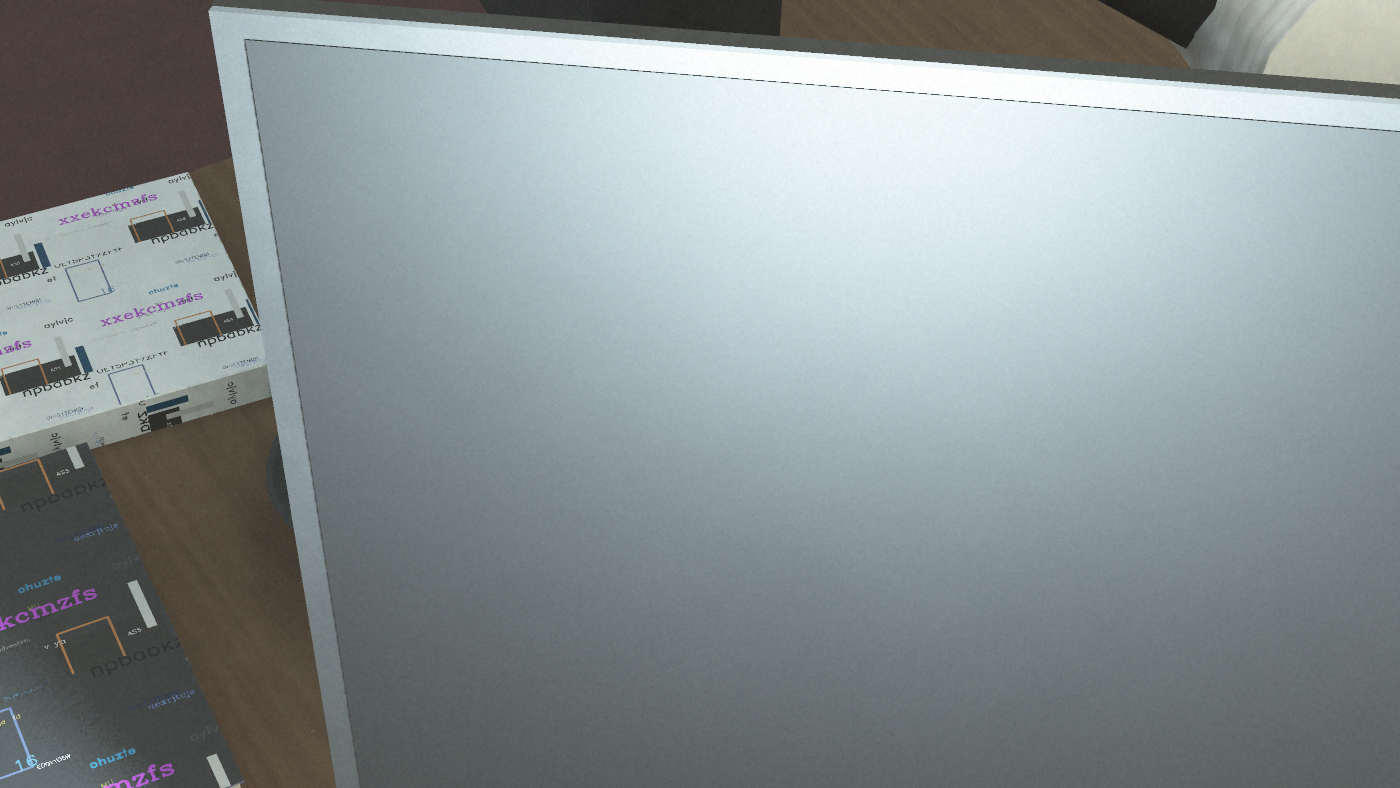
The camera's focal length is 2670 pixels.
Say how much deeper the point at [500, 6] sits than the point at [27, 658].
Answer:
215 mm
Need depth of the point at [120, 385] from the camera.
Answer:
1279 mm
From this vantage point, how far off is the point at [110, 494]?
Answer:
1211 mm
Is the point at [204, 722] at less than 2000 mm from the camera? (Y/N)
Answer:
Y
depth of the point at [949, 529]
Answer:
783 mm
I need to know: is the point at [739, 181] over 390 mm from the camera? (Y/N)
Answer:
Y
